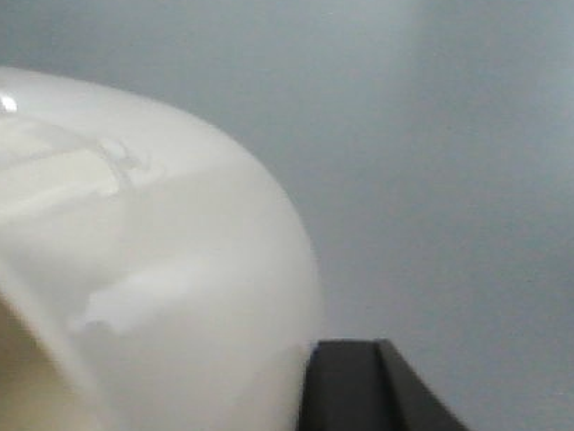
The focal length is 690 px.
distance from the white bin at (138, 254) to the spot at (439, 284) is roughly 1274 mm
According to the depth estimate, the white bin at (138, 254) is 88 mm from the camera.
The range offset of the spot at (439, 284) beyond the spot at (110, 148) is 1216 mm.
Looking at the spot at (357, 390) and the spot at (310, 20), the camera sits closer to the spot at (357, 390).
